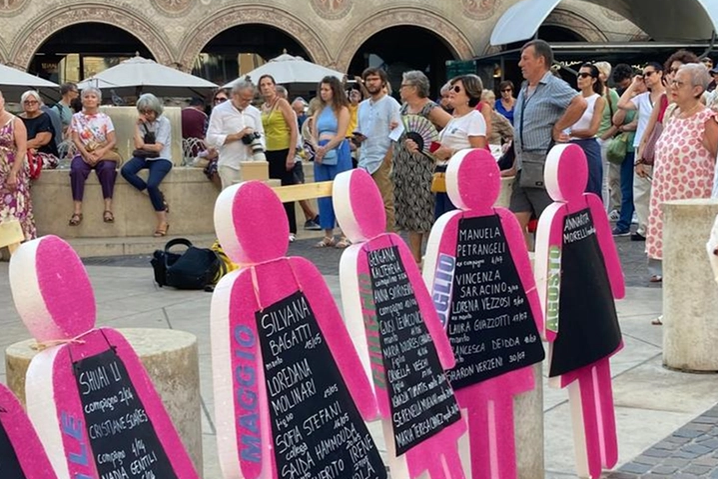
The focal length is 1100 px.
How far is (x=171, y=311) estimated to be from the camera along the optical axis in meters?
8.67

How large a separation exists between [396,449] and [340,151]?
10.4 m

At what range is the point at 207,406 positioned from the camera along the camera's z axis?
605cm

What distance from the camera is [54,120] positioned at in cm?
1619

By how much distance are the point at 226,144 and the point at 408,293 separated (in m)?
9.64

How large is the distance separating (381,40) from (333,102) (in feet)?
42.5

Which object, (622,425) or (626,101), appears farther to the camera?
(626,101)

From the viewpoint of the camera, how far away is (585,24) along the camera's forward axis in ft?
80.1

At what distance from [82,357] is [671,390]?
14.6 ft

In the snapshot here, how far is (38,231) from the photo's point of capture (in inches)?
505

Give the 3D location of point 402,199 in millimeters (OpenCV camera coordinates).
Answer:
(396, -353, 9792)

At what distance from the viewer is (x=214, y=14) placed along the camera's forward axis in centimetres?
2291

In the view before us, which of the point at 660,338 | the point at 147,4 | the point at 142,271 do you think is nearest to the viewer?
the point at 660,338

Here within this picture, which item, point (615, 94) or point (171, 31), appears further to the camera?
point (171, 31)

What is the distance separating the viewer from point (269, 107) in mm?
13917

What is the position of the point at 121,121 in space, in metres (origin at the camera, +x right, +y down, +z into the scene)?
(-3.13, -1.55, 14.89)

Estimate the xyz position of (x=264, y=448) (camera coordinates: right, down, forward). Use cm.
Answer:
(-23, 52, 275)

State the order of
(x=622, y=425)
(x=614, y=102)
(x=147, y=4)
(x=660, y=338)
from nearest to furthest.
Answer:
(x=622, y=425) < (x=660, y=338) < (x=614, y=102) < (x=147, y=4)

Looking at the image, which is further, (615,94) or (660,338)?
(615,94)

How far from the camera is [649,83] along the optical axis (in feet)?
37.8

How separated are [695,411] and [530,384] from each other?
181 cm

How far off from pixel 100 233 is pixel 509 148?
579 centimetres

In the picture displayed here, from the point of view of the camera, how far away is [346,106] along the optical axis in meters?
13.1
